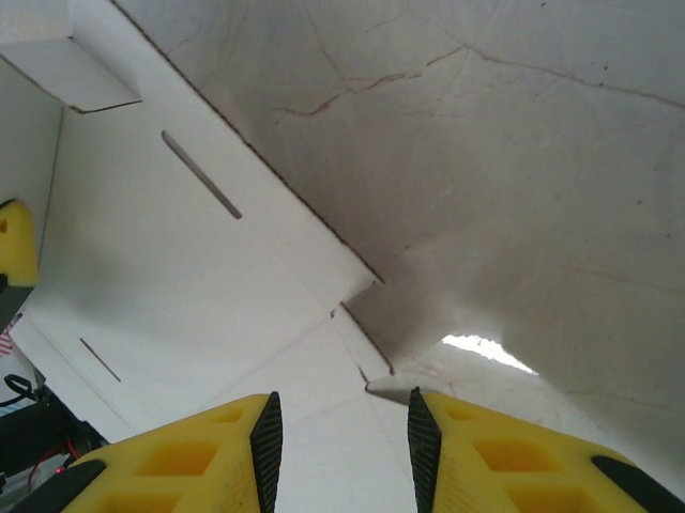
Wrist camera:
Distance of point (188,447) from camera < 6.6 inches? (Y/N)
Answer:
Y
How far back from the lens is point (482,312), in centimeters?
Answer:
about 10.7 centimeters
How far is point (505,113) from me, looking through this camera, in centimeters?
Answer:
about 9.3 centimeters
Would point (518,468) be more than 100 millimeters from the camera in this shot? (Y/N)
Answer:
N
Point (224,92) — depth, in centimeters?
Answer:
about 16.0 centimeters
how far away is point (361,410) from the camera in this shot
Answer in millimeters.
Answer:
about 146 millimeters
